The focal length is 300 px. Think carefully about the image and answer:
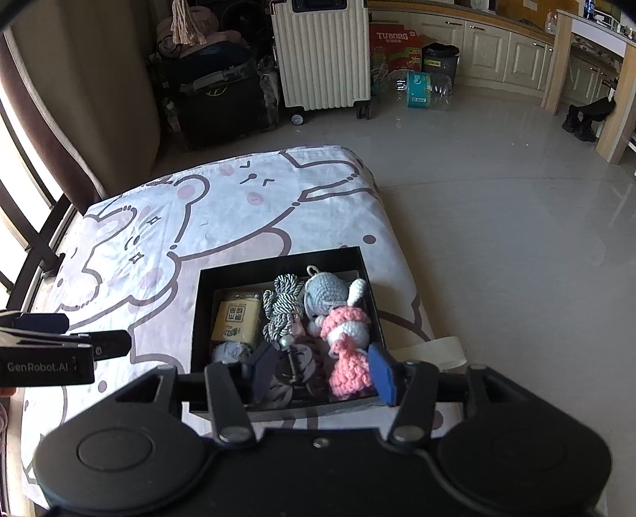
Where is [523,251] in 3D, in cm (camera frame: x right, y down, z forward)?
(49.2, -5.9, 61.0)

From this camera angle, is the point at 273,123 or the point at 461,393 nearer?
the point at 461,393

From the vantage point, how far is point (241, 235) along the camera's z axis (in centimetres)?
46.3

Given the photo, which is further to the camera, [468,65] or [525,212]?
[468,65]

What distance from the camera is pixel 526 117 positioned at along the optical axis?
1125 mm

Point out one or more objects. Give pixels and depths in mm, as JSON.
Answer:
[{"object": "red carton", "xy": [394, 46], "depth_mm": 1038}]

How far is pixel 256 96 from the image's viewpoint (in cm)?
91.1

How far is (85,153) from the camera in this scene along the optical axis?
516 mm

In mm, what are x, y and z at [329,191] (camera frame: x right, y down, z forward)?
(9, -149, 510)

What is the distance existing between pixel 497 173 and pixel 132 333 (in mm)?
1048

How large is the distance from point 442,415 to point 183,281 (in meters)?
0.40

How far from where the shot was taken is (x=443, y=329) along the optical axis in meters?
0.52

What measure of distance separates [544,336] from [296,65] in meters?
1.13

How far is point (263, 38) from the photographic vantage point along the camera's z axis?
1078mm

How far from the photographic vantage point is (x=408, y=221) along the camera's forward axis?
0.69m

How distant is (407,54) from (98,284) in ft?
4.85

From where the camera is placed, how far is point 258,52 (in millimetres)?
1030

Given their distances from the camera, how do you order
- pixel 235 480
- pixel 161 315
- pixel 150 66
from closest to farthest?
pixel 235 480 < pixel 161 315 < pixel 150 66
